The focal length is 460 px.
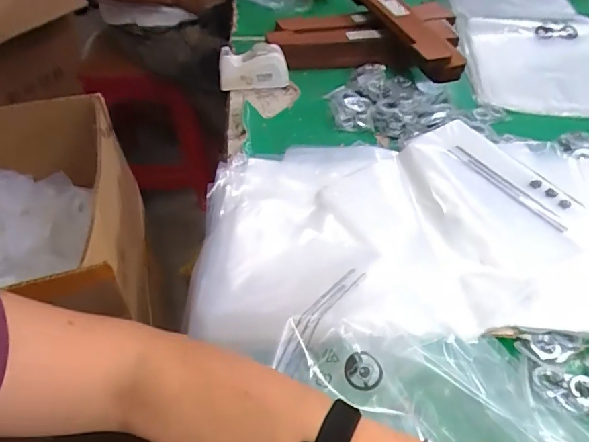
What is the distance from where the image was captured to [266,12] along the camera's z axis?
0.996 meters

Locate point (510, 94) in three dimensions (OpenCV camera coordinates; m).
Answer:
(0.382, -0.224, 0.815)

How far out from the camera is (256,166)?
0.642 m

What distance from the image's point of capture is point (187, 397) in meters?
0.315

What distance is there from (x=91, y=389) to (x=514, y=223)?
46.9 centimetres

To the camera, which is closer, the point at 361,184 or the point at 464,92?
the point at 361,184

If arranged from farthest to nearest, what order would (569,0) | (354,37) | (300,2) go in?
(569,0), (300,2), (354,37)

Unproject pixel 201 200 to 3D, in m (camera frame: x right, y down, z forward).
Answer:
(-0.292, -0.065, 1.452)

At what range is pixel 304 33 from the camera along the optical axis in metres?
0.870

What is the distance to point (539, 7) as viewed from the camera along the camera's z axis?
3.910 feet

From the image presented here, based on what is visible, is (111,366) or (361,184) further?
(361,184)

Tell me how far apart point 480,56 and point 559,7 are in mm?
509

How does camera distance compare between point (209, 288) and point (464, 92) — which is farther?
point (464, 92)

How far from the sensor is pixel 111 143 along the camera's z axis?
705 mm

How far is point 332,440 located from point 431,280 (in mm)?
220

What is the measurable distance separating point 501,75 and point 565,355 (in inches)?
23.17

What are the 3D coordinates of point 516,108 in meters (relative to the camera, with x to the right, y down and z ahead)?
(0.373, -0.190, 0.777)

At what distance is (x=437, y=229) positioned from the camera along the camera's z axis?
539 mm

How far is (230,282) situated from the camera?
1.629 ft

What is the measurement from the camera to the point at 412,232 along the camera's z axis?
536 millimetres

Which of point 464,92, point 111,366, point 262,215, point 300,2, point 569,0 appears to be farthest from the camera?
point 569,0

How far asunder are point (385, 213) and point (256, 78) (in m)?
0.375

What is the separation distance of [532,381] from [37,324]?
0.416m
